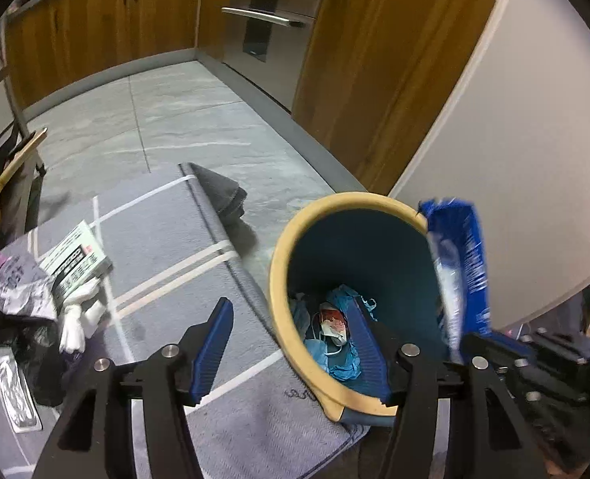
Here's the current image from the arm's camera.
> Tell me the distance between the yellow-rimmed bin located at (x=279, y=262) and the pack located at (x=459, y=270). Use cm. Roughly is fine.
about 15 centimeters
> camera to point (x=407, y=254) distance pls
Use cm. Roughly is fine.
about 33 centimeters
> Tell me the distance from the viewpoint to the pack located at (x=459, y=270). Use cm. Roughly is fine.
about 14 centimeters
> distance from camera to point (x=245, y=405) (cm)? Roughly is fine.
about 17 centimeters
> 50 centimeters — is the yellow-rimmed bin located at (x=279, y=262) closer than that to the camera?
yep
